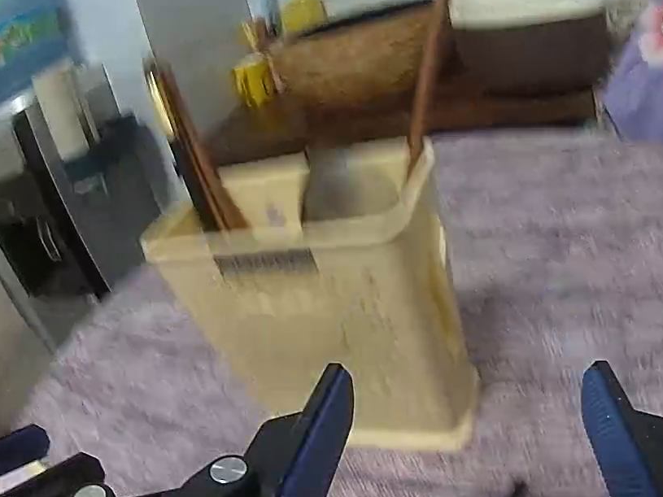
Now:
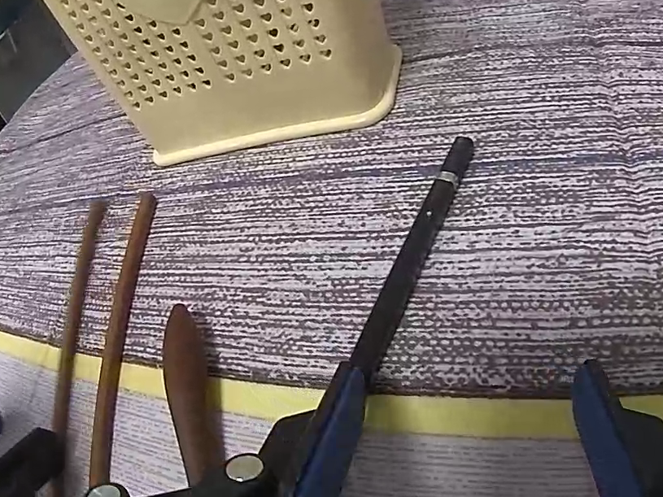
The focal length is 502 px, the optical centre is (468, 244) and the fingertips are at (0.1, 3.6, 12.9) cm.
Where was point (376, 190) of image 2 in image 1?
out of view
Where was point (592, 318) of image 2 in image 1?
out of view
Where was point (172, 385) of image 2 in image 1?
out of view
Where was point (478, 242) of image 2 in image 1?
out of view
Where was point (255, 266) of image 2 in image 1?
out of view
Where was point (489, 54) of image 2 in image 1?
[546, 390]
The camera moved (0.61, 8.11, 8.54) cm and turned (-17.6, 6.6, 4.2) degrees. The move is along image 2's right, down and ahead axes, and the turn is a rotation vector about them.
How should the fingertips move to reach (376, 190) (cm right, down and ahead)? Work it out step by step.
In image 1: out of view, so can't triangulate
Depth by eye ≈ 17.9 cm
Right of the camera = (x − centre x) × depth / focal length = (376 − 468) × 17.9 / 502 = -3.3 cm
Down from the camera = (y − centre y) × depth / focal length = (190 − 244) × 17.9 / 502 = -1.9 cm
From the fingertips = (right, down, depth) − fingertips = (-3.3, -1.9, 17.9) − (0.1, 3.6, 12.9) = (-3.4, -5.5, 5.0) cm
Would the fingertips close on that exact spot? no
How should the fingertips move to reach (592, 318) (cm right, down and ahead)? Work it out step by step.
In image 1: out of view, so can't triangulate
Depth by eye ≈ 13.6 cm
Right of the camera ≈ 3.5 cm
Down from the camera ≈ 2.1 cm
From the fingertips = (right, down, depth) − fingertips = (3.5, 2.1, 13.6) − (0.1, 3.6, 12.9) = (3.4, -1.5, 0.7) cm
Would the fingertips close on that exact spot? maybe
